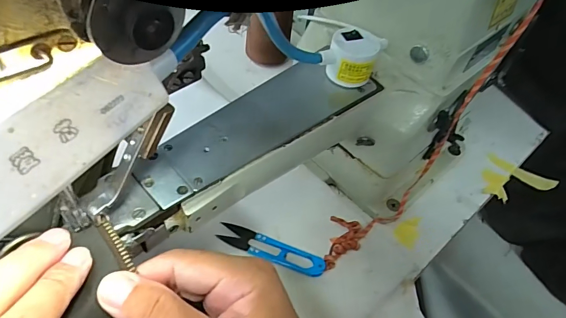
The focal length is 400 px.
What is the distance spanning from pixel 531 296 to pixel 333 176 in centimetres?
39.8

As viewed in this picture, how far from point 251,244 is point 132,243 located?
0.152 metres

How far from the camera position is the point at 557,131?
0.509 m

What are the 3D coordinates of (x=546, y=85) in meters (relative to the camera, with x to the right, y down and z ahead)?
(0.330, -0.092, 0.496)

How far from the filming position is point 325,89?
30.6 cm

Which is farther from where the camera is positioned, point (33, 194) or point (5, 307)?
point (5, 307)

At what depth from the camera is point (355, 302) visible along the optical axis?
13.26 inches

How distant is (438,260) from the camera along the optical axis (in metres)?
0.617

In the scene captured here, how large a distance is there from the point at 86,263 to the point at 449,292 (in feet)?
1.926

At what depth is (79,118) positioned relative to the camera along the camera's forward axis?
11.2 cm

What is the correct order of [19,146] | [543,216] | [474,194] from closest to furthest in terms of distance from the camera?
[19,146] → [474,194] → [543,216]

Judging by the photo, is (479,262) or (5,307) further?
(479,262)

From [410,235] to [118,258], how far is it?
30.3 centimetres

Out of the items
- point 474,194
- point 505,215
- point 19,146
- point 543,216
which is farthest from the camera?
point 505,215

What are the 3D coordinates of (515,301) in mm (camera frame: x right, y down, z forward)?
(342, 210, 583)

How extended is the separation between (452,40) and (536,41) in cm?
28.6

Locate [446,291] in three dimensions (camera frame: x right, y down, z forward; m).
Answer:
(0.262, 0.212, 0.633)

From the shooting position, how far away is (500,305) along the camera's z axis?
578 mm

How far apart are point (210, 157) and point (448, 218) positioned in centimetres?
29.1

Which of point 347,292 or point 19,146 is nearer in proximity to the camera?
point 19,146

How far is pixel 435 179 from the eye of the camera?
0.447 m

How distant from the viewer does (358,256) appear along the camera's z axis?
14.25 inches

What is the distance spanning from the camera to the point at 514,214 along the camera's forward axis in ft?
1.988
